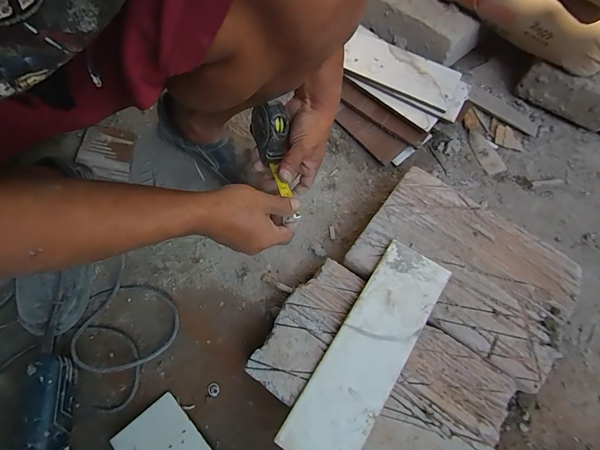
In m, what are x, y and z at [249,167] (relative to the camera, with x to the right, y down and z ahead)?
(-0.084, -0.095, 0.555)

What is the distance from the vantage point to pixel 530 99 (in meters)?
0.66

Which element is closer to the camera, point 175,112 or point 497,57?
point 175,112

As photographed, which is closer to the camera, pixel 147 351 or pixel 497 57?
pixel 147 351

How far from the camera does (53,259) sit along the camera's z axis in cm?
26.6

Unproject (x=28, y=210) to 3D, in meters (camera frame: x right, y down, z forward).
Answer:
(-0.208, -0.011, 0.254)

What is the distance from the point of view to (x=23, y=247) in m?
0.25

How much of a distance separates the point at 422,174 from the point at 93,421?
0.62 meters

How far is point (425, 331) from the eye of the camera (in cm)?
47.0

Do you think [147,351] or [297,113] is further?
[147,351]

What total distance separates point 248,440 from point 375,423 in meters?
0.19

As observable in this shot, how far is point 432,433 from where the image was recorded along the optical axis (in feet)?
1.38

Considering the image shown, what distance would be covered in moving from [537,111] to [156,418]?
32.91 inches

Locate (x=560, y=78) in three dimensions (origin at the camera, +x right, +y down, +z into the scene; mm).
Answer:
(452, -255, 608)

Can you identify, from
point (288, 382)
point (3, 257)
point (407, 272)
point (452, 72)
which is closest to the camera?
point (3, 257)

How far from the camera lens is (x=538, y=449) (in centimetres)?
47.6

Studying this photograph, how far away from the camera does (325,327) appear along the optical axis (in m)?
0.47

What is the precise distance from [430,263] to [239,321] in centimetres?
30.3

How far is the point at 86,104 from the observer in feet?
1.25

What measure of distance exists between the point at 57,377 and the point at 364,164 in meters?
0.58

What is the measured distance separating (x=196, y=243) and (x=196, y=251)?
0.01 meters

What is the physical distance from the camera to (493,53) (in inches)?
28.28

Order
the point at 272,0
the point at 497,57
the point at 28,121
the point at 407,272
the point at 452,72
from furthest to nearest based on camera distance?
1. the point at 497,57
2. the point at 452,72
3. the point at 407,272
4. the point at 28,121
5. the point at 272,0
